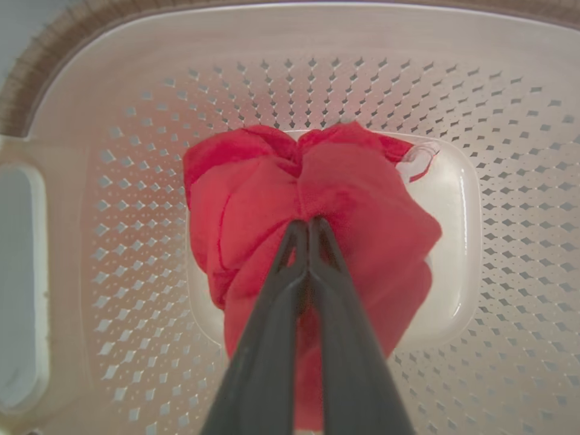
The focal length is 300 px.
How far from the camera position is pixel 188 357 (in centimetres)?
22.6

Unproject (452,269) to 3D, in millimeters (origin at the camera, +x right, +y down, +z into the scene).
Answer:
(147, 48, 259)

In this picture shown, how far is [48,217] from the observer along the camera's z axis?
0.442 feet

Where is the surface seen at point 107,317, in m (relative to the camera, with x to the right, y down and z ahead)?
(-0.100, 0.055, 0.172)

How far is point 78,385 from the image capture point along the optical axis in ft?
0.479

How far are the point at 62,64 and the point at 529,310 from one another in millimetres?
303

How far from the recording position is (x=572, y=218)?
0.170 meters

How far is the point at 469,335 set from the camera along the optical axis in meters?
0.245

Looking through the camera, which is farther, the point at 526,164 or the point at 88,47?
the point at 526,164

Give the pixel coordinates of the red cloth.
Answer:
(353,205)

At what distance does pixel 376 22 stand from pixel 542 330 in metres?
0.223

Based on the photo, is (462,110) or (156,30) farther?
(462,110)

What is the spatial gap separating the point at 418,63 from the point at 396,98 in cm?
3.5

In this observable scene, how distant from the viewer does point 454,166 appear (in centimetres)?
24.9

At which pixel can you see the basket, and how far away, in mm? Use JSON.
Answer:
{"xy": [534, 151], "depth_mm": 181}

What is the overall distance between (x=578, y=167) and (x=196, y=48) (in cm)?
22.2

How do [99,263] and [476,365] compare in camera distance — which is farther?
[476,365]

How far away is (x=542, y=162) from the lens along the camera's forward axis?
181 millimetres

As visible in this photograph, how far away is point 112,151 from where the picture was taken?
162 millimetres
